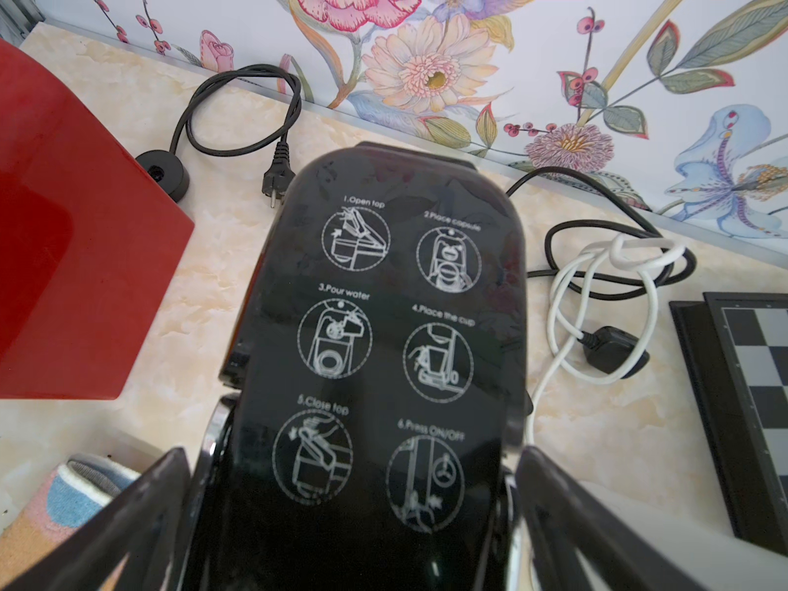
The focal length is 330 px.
Is the red machine at pixel (36, 251) leftward or rightward of the gripper?
=> left
If the end effector travels 10 inches straight along where it's pointed, does it stop short of the red machine at pixel (36, 251)?
=> no
How much do I need to move up or down, in my own frame, to center the gripper on the red machine at pixel (36, 251)?
=> up: 0.5 inches
